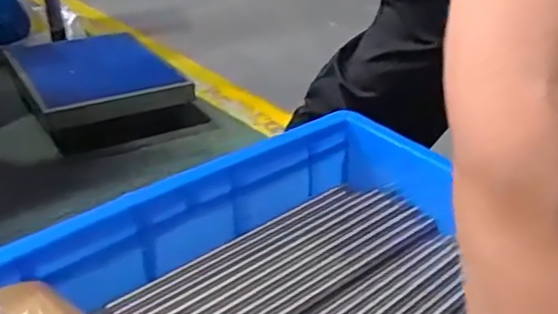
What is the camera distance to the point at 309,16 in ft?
5.94

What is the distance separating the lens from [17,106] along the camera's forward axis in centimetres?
133.5

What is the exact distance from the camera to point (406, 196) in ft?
1.54

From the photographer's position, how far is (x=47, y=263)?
0.36m

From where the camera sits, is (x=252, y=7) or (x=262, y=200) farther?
(x=252, y=7)

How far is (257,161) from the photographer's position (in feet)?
1.49

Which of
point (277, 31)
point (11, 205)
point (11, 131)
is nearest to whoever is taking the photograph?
point (11, 205)

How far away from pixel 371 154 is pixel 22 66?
945mm

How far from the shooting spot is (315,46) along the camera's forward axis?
66.74 inches

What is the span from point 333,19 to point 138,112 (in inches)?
32.78

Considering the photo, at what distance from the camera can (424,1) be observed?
0.52 m

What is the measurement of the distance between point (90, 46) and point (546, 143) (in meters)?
1.27

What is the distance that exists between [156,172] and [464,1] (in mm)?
978

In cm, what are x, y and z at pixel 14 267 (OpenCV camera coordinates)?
(-15.0, 6.2, 34.7)

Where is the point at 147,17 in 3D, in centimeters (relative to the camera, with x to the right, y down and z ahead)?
(-37.0, -39.3, 172.2)

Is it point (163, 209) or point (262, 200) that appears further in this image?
point (262, 200)

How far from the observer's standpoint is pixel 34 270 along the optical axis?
1.170ft

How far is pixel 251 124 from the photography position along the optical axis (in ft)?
4.16

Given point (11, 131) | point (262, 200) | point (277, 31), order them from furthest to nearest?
point (277, 31), point (11, 131), point (262, 200)

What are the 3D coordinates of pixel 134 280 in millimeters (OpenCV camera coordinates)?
(-95, 81, 402)

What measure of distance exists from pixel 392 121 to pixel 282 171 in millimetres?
186

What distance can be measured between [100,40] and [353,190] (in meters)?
1.00

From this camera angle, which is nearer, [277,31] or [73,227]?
[73,227]
